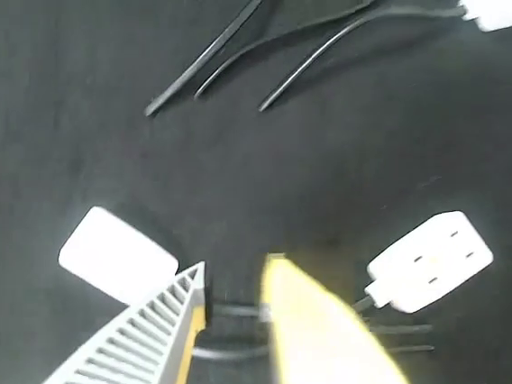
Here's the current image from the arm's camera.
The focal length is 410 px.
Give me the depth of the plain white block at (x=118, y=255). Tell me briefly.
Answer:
Measured from the camera, the plain white block at (x=118, y=255) is 19.8 cm away.
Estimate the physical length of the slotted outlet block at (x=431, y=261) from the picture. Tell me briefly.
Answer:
The actual length of the slotted outlet block at (x=431, y=261) is close to 5.6 cm.
